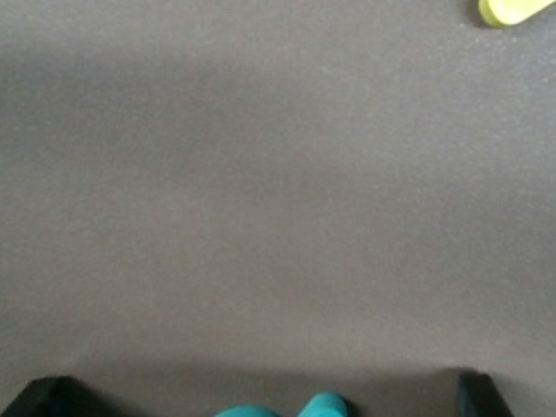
| pixel [247, 165] depth (from camera) (cm) | 13.9 |
| Euclidean pixel [361, 268]–pixel [12, 69] (cm) | 8.4 |
| range to pixel [361, 268] (cm) | 14.3 |
| pixel [230, 59] range from camera (cm) | 13.5 |
| pixel [12, 69] camera depth (cm) | 13.7 |
